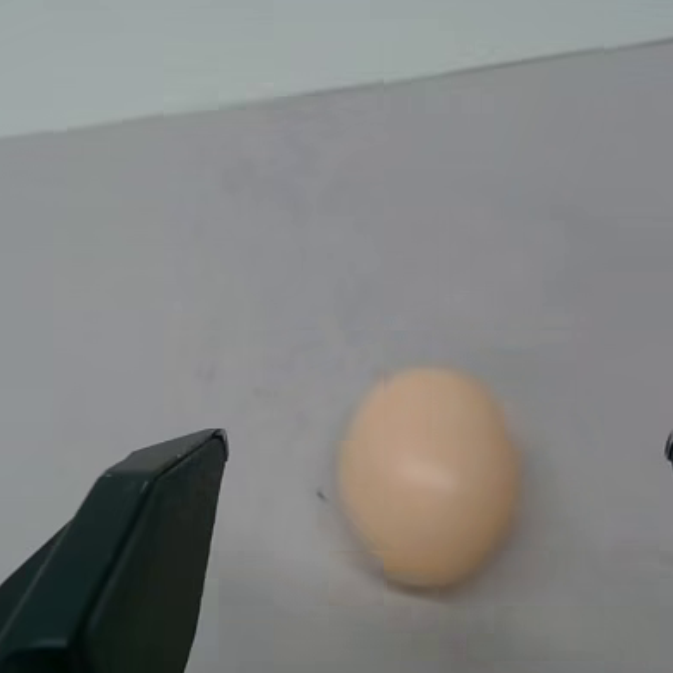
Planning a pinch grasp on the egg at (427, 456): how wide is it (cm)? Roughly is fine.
4 cm
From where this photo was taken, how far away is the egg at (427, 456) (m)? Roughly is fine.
0.14 m
